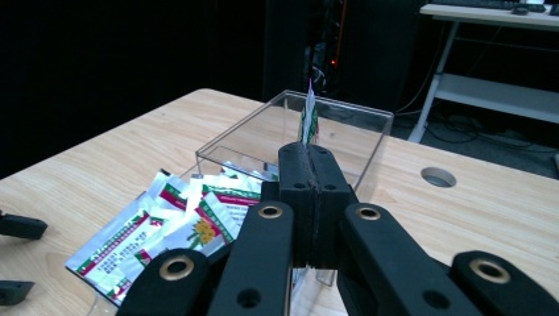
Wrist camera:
[request] the spot at pixel (446, 154) vs the sachets at (164, 224), which is further away
[reply] My answer is the spot at pixel (446, 154).
[request] The spot at pixel (27, 298) is how far from the camera?
[reply] Roughly 27.4 cm from the viewpoint.
[request] Work out how far the spot at pixel (128, 231) is from the camera's viewpoint.
[reply] Its depth is about 21.9 cm.
[request] Quick one: depth of the box at (343, 108)?
[reply] About 37.9 cm.
[request] Which is further off, the spot at pixel (253, 233) or the spot at pixel (106, 86)?
[reply] I'd go with the spot at pixel (106, 86).
[request] the spot at pixel (280, 108) further from lens than the spot at pixel (526, 123)
Answer yes or no.
[reply] no
